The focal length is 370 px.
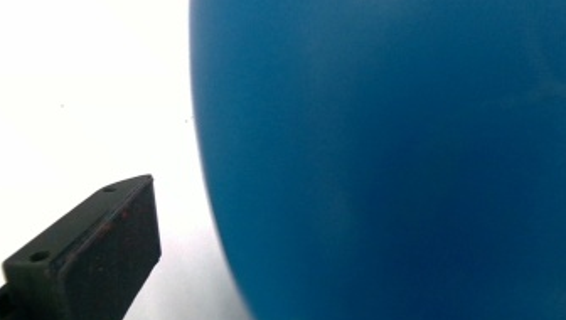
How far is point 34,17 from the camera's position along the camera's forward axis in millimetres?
282

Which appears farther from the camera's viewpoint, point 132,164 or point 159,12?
point 159,12

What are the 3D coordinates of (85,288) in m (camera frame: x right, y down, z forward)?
(-0.035, 0.023, 0.064)

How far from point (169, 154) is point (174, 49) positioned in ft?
0.31

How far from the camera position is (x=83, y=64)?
25.3 centimetres

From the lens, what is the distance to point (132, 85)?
243mm

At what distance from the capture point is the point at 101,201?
0.266ft

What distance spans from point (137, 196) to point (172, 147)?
0.13 metres

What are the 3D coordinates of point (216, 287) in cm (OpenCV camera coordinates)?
(-3.1, 5.9, 16.8)

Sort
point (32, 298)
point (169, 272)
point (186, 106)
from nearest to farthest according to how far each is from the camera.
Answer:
point (32, 298) → point (169, 272) → point (186, 106)

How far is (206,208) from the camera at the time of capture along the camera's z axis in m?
0.19

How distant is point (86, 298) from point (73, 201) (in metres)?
0.15

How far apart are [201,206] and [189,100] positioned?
0.256 ft

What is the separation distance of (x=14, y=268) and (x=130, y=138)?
6.64 inches

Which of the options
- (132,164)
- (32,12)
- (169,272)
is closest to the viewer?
(169,272)

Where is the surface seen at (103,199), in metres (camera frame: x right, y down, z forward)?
(-0.040, 0.009, 0.082)

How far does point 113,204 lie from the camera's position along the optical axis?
0.08 m

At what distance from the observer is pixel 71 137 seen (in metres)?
0.22

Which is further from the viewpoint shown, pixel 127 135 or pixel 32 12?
pixel 32 12

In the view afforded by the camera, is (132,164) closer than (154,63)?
Yes

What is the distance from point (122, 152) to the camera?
21.1 cm

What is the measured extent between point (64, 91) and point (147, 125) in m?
0.06

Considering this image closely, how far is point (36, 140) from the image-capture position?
0.21 m
